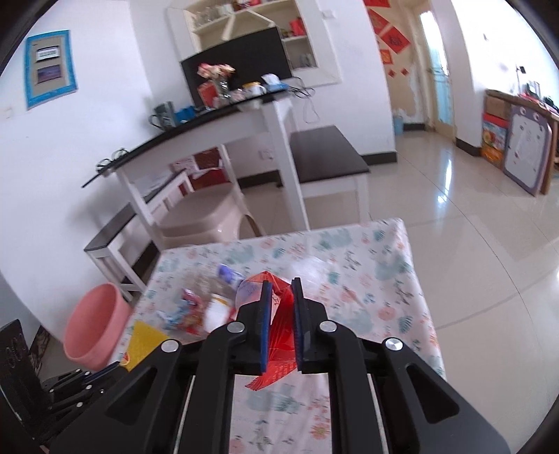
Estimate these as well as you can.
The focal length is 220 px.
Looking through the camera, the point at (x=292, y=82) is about 127.7 cm away.
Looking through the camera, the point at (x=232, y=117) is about 51.6 cm away.
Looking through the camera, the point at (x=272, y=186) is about 186.3 cm away.
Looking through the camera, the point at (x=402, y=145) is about 202.0 cm away.
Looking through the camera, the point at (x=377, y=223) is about 35.9 cm away.
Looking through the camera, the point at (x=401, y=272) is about 27.2 cm away.
